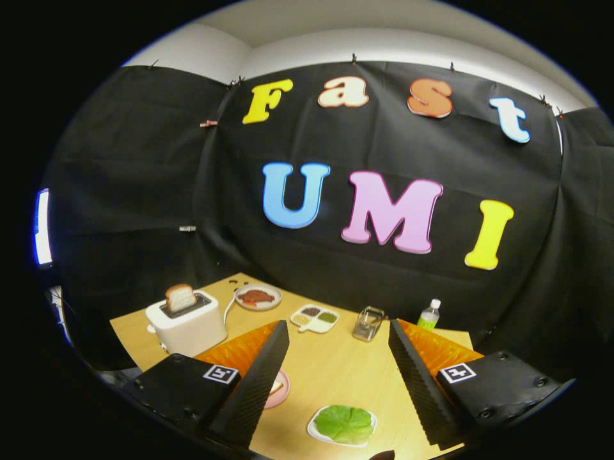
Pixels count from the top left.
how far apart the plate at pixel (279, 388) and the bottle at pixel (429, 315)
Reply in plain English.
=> The Euclidean distance from the plate at pixel (279, 388) to the bottle at pixel (429, 315) measures 18.8in.
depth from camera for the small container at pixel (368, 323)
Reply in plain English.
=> From the viewpoint of this photo, the small container at pixel (368, 323) is 22.9in away.
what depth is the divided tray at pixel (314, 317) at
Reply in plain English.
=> The divided tray at pixel (314, 317) has a depth from the camera of 27.6in.
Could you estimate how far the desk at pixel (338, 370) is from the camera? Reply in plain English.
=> The camera is separated from the desk at pixel (338, 370) by 17.4in.
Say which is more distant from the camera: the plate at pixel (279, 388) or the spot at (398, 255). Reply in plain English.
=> Between the plate at pixel (279, 388) and the spot at (398, 255), the one lying at greater depth is the spot at (398, 255).
